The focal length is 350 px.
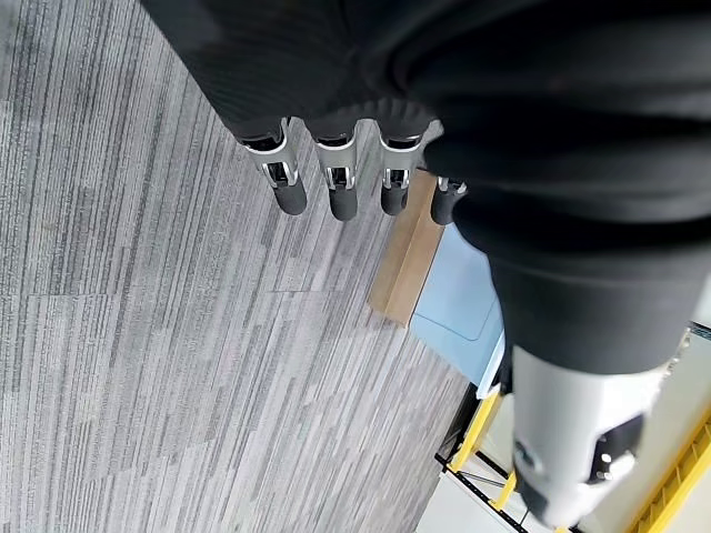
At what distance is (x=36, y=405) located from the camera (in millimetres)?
545

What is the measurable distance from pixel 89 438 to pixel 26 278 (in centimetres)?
32.1

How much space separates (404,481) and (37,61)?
2.255m

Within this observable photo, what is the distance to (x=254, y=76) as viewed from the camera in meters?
0.080

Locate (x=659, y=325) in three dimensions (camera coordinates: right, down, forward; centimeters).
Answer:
(4.8, 0.6, 5.6)

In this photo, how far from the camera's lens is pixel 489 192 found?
0.064 meters

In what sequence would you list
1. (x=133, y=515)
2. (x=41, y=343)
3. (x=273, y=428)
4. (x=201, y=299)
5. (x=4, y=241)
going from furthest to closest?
(x=273, y=428), (x=133, y=515), (x=201, y=299), (x=41, y=343), (x=4, y=241)

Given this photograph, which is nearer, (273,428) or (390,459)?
(273,428)

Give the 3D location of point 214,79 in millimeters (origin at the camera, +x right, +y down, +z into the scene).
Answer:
(-35, -48, 81)

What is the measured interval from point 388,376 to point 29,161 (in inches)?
45.97

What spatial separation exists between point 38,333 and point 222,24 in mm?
645

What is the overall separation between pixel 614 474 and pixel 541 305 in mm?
41

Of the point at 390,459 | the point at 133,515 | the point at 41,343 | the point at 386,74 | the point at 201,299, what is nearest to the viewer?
the point at 386,74

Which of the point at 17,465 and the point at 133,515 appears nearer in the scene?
the point at 17,465

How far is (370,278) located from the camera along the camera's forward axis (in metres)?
0.999

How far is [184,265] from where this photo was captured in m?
0.615

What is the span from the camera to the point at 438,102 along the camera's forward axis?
63 mm

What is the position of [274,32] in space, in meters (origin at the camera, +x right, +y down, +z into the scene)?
(-0.017, -0.049, 0.068)

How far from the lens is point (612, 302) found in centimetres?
5.4

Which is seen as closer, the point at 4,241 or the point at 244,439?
the point at 4,241

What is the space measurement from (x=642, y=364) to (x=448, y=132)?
54 mm

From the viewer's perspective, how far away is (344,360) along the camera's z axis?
108.2cm

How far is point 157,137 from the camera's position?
0.504 metres
